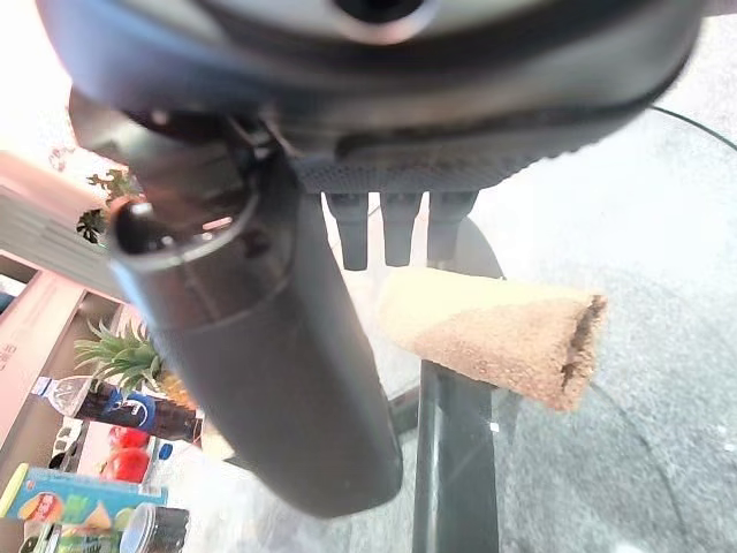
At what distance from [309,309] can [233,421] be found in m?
0.031

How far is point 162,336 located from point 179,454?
74.0 cm

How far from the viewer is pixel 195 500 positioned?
54.7cm

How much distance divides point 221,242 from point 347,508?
3.14 inches

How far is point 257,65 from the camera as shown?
0.047 metres

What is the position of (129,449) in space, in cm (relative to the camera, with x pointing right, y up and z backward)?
(-42.5, -29.2, -62.6)

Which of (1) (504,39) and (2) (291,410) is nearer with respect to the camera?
(1) (504,39)

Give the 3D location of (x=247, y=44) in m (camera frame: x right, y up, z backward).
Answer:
(-0.015, 0.031, -0.045)

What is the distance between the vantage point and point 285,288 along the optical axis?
66 millimetres

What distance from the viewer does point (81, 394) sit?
54.2 cm

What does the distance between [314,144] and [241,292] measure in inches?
1.13

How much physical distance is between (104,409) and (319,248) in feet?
2.176

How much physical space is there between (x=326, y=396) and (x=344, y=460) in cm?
2.2

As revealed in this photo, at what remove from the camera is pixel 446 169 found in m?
0.067

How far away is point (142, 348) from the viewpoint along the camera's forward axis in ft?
1.574

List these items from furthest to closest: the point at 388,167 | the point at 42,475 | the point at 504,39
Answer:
the point at 42,475, the point at 388,167, the point at 504,39

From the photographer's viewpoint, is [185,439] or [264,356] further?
[185,439]

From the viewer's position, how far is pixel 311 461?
0.087 m

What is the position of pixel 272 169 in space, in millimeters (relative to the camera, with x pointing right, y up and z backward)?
(-16, 21, -61)

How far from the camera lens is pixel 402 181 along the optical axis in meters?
0.071

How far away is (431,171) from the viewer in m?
0.067

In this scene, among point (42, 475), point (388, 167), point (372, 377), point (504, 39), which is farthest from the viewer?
point (42, 475)

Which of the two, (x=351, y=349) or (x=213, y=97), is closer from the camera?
(x=213, y=97)
